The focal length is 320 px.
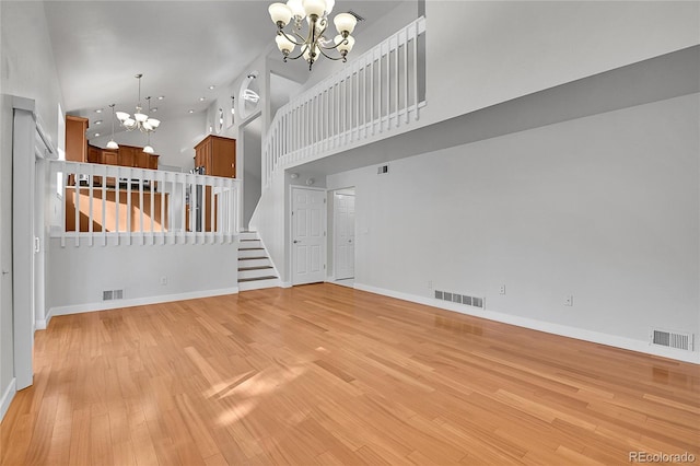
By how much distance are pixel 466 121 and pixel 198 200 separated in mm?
5815

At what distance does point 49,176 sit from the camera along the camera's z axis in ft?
13.9

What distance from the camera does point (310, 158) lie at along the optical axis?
5.88m

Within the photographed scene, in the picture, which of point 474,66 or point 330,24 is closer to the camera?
point 474,66

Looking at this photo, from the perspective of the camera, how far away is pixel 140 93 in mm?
8102

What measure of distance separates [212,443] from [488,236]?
3898mm

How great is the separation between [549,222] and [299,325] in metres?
3.30

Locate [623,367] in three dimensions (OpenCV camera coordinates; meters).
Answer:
(2.42, 1.18, 2.81)

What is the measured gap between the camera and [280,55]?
7.68 m

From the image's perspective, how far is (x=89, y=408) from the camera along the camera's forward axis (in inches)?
82.9

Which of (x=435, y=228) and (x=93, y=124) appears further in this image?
(x=93, y=124)

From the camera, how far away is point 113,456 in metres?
1.64

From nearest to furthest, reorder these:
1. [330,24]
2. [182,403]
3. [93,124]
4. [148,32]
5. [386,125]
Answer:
[182,403], [386,125], [148,32], [330,24], [93,124]

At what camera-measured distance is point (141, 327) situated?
3.91 m

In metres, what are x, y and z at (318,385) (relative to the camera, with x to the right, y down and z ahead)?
(-0.24, 1.17, 2.44)

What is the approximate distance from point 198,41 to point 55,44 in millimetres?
2258

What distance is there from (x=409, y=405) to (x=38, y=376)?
296 centimetres

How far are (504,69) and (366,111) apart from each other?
211 centimetres

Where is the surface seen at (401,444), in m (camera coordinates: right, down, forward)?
(0.29, 1.17, 1.75)

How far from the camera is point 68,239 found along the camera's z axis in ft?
14.8

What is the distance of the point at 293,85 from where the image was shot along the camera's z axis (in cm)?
882

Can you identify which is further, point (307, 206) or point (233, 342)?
point (307, 206)

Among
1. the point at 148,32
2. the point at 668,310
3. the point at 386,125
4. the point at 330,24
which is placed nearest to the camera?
the point at 668,310
